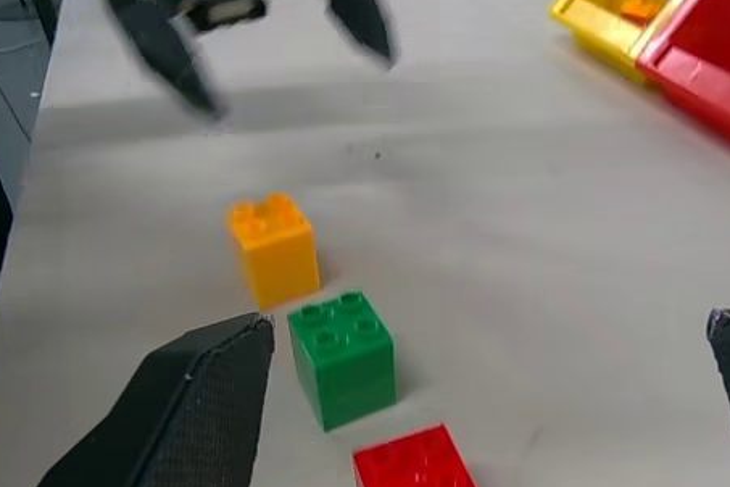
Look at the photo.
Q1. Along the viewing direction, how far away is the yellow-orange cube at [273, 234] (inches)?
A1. 10.6 in

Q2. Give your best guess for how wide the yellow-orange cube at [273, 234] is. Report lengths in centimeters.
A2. 3.2 cm

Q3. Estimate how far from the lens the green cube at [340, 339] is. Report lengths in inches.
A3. 9.0 in

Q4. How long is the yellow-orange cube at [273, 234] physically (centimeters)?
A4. 4.5 cm

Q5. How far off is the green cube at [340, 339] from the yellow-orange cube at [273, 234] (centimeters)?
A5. 6.7 cm

